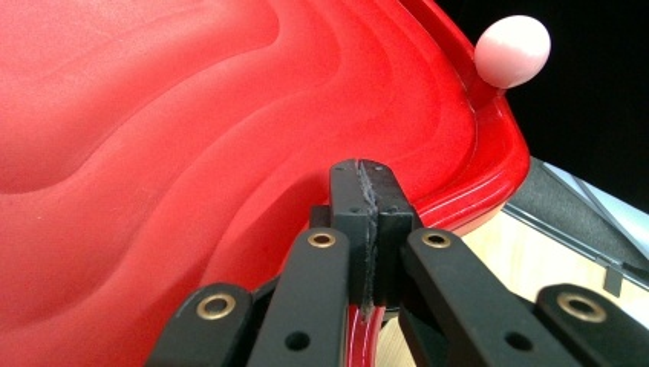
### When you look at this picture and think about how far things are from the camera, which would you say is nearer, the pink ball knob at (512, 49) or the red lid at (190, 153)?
red lid

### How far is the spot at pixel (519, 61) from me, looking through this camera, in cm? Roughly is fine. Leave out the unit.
16

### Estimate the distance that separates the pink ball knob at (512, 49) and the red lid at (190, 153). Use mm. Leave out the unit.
159

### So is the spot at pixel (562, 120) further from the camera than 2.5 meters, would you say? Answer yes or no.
no

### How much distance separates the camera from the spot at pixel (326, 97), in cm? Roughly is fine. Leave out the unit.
17

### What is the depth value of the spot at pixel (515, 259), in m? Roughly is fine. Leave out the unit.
0.48

